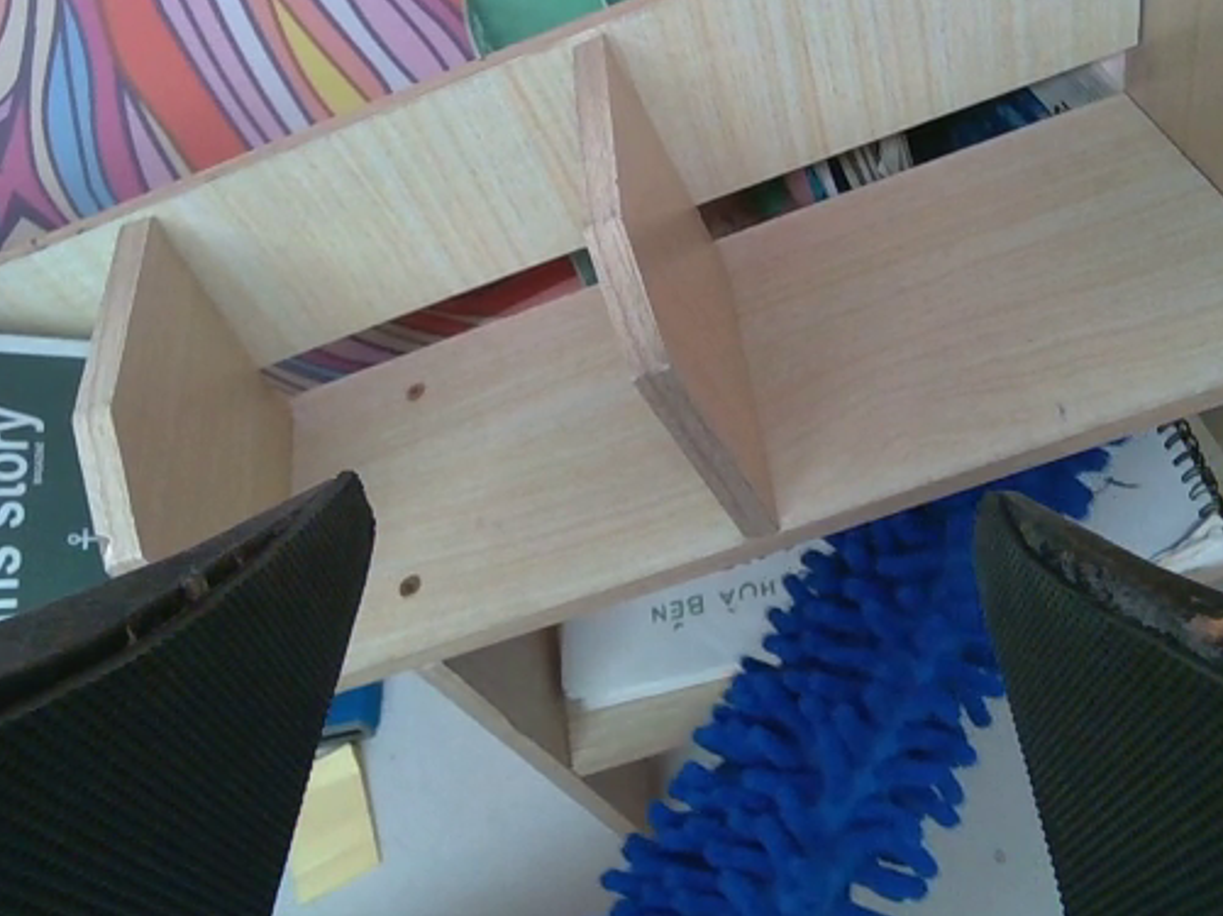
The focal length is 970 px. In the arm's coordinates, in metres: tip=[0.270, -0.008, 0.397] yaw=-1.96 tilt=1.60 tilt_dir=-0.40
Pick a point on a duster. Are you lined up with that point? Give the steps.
Duster: pixel (880, 753)
Where the gripper would land if lowered vertically: (868, 848)
Offset right in the picture ≈ 0.007 m
Offset up in the picture ≈ 0.025 m
Picture right, in the arm's axes = (cos(yaw), sin(yaw)) = (cos(-1.96), sin(-1.96)) = (-0.379, -0.925)
Picture up, in the arm's axes = (-sin(yaw), cos(yaw)) = (0.925, -0.379)
Move = offset right × picture right + offset up × picture up = 0.007 × (-0.379, -0.925) + 0.025 × (0.925, -0.379) = (0.020, -0.016) m
Goal = tip + move = (0.270, -0.008) + (0.020, -0.016) = (0.290, -0.024) m
Distance to move = √(0.020² + (-0.016)²) = 0.026 m
Lined up (within 0.02 m)? 0.026 ≥ 0.02, so no
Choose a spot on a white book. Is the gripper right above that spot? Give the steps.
White book: pixel (684, 628)
Where the gripper would land if lowered vertically: (868, 848)
Offset right in the picture ≈ -0.080 m
Offset up in the picture ≈ 0.119 m
Picture right, in the arm's axes = (cos(yaw), sin(yaw)) = (cos(-1.96), sin(-1.96)) = (-0.379, -0.925)
Picture up, in the arm's axes = (-sin(yaw), cos(yaw)) = (0.925, -0.379)
Move = offset right × picture right + offset up × picture up = -0.080 × (-0.379, -0.925) + 0.119 × (0.925, -0.379) = (0.140, 0.029) m
Goal = tip + move = (0.270, -0.008) + (0.140, 0.029) = (0.410, 0.021) m
Distance to move = √(0.140² + 0.029²) = 0.143 m
Lined up (within 0.02 m)? 0.143 ≥ 0.02, so no
